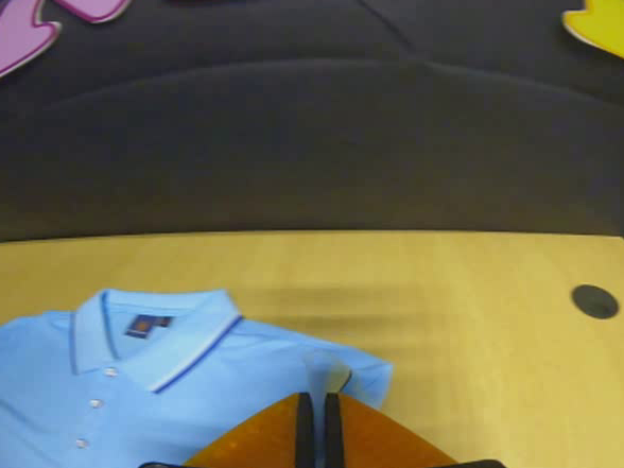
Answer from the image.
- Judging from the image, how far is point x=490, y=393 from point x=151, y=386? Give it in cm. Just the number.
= 24.3
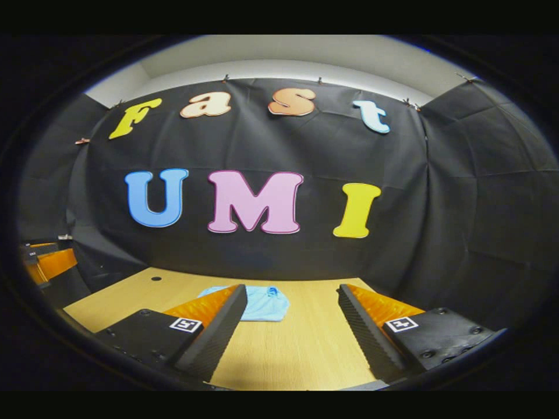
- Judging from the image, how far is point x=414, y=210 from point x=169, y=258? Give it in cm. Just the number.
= 122.8
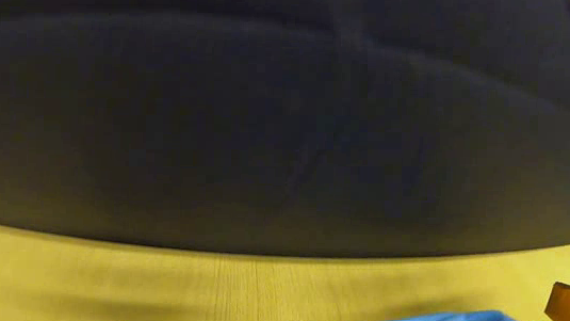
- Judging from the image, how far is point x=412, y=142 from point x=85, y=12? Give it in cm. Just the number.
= 20.5
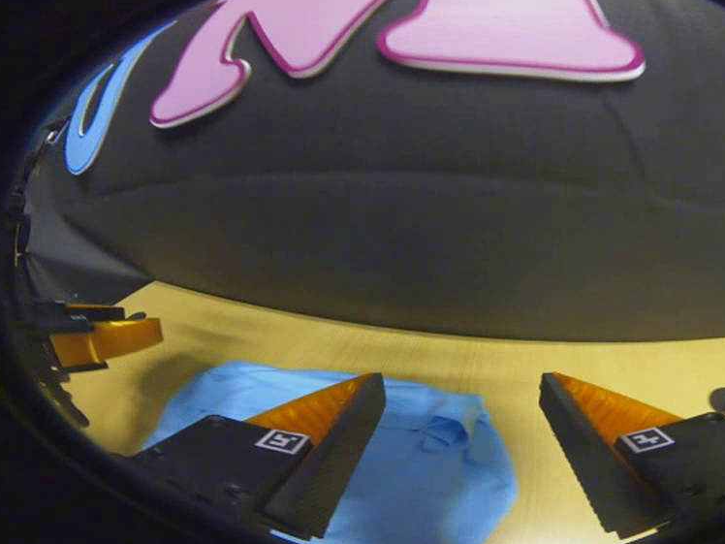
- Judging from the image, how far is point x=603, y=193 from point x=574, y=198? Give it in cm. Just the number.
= 2.3
